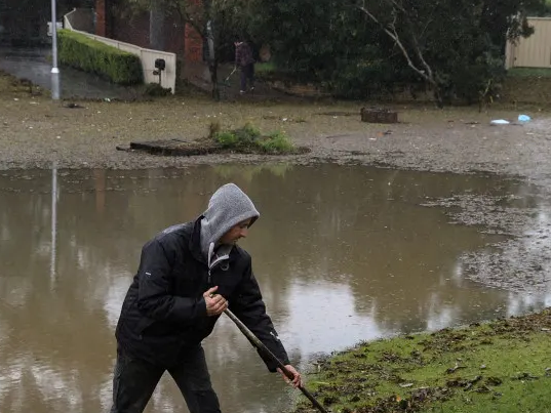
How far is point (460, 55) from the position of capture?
37.1m

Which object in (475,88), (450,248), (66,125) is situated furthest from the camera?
(475,88)

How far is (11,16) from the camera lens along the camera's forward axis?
60.0 meters

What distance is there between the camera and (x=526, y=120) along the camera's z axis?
1277 inches

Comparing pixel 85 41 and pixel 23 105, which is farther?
pixel 85 41

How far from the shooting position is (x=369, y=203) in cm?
1845

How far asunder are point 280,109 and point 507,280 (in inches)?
895

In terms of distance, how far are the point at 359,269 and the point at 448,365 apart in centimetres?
431

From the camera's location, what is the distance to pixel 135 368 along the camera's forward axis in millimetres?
6371

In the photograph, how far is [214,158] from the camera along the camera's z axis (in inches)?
927

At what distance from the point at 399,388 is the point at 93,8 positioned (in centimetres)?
4949

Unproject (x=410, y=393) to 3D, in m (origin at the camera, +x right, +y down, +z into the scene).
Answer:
(0.90, 1.24, 8.76)

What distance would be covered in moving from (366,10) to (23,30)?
26534 mm

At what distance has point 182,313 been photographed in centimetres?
607

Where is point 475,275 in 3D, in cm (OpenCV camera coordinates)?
(204, 70, 1351)

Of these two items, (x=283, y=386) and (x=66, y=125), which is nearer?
(x=283, y=386)

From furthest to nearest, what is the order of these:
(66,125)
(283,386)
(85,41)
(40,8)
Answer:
1. (40,8)
2. (85,41)
3. (66,125)
4. (283,386)

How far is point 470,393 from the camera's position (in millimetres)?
8546

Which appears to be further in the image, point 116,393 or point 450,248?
point 450,248

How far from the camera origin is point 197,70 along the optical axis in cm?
4427

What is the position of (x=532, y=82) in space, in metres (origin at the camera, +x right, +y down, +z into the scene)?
(7.97, -3.84, 41.56)

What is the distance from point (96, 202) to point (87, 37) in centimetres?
2794

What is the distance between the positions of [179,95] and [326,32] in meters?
4.68
